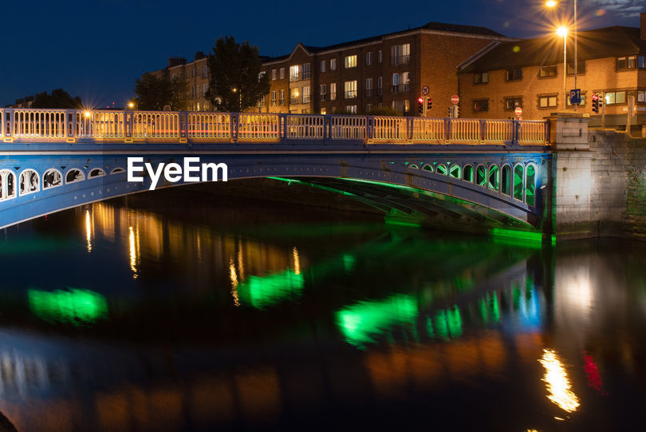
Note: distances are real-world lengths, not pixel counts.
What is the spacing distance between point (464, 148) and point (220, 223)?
59.9 feet

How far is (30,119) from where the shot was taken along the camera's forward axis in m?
19.1

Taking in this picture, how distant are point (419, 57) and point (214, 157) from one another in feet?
144

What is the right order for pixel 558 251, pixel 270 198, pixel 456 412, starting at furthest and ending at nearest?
pixel 270 198 > pixel 558 251 > pixel 456 412

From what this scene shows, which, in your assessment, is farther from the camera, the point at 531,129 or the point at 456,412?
the point at 531,129

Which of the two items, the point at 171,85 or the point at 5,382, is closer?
the point at 5,382

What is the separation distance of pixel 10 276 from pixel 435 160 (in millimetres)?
18350

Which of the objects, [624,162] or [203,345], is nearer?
[203,345]

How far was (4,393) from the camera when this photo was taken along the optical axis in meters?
14.3

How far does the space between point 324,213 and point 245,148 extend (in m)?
23.4

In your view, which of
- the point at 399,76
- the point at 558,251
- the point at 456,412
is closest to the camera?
the point at 456,412

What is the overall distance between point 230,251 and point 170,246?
137 inches

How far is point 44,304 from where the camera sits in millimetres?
21748

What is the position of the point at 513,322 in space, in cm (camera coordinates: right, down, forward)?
(607, 338, 2238)

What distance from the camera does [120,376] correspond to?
15714 mm

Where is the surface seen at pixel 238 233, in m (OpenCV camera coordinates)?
(-5.01, 1.02, 38.76)

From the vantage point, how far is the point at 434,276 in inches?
1128

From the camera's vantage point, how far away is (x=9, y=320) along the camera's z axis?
19742 millimetres

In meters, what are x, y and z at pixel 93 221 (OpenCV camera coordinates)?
(-15.98, 0.42, 44.97)

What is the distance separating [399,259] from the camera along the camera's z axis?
31898mm

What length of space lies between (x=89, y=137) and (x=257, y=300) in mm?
8220

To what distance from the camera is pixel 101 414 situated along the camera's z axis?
1360 centimetres

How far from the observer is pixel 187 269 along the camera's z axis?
28.7m
